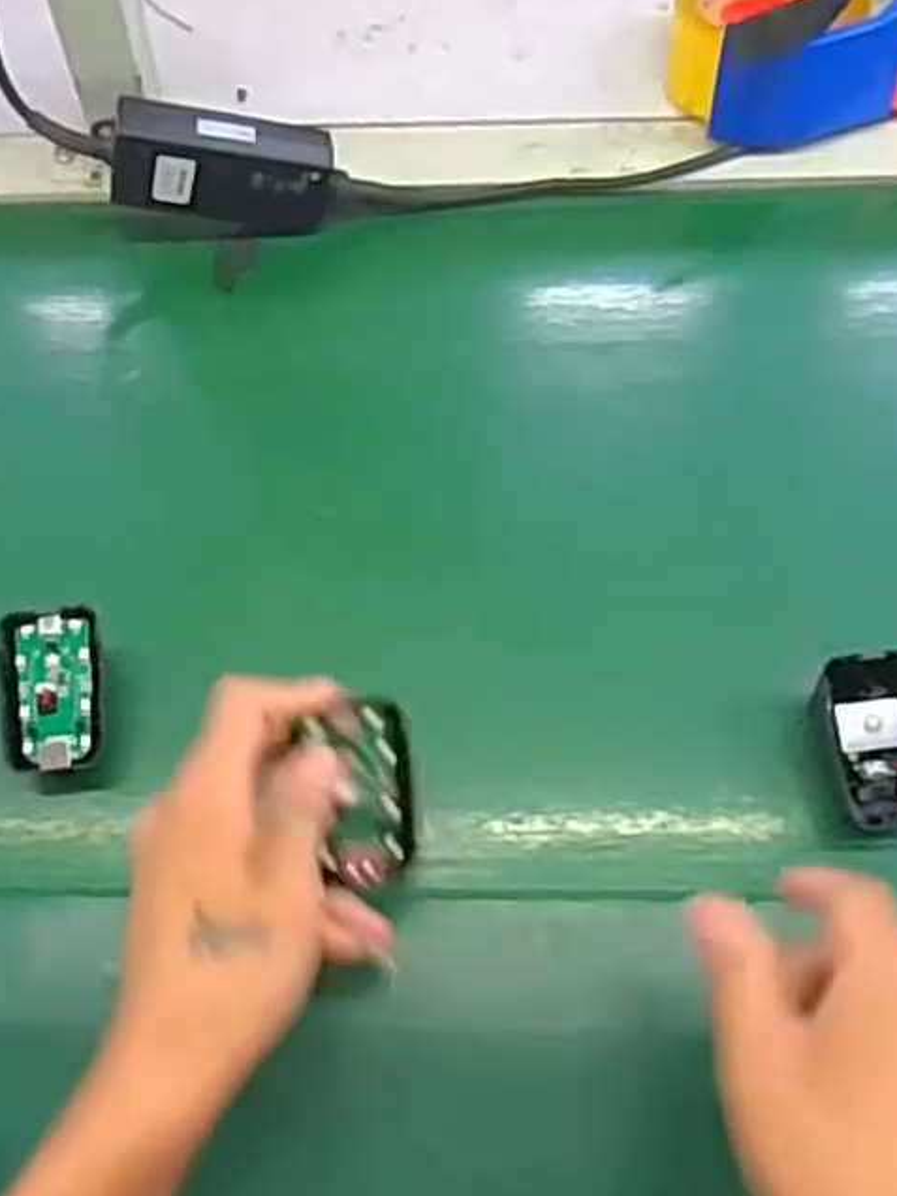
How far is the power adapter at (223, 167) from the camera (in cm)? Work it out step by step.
Edges: (110, 152), (334, 190)
Actual size: about 12.2 cm
Apparent size = sqrt((334 - 110)^2 + (190 - 152)^2) = 227 px
Focal length: about 1130 px
Distance from the camera = focal length * actual size / apparent size = 1130 * 12.2 / 227 = 60.7 cm
